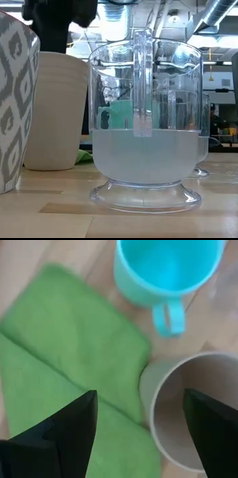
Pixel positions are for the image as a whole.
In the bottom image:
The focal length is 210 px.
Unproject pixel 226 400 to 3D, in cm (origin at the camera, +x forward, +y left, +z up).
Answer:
(19.3, -9.7, -3.8)

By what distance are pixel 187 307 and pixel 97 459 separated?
0.217 metres

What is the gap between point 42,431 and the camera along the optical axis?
6.4 centimetres

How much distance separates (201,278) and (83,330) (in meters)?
0.134

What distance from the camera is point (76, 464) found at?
0.073m

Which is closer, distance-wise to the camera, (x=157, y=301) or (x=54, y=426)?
(x=54, y=426)

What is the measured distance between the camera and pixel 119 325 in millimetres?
249

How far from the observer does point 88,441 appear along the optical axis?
0.087 meters

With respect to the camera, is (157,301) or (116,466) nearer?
(157,301)

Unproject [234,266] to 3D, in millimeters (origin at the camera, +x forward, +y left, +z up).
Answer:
(265, -145, 116)

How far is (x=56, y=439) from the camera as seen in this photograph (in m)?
0.058

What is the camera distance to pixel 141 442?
0.852 ft

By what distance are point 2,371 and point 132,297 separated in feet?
0.548

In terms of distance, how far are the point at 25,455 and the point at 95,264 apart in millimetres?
245

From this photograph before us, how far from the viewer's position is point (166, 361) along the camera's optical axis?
23.4 centimetres

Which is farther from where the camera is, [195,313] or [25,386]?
[195,313]

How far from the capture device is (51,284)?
240 mm

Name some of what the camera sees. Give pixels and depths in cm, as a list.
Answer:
- green cloth [65,365]: 24.7 cm
- bright blue mug [164,267]: 24.6 cm
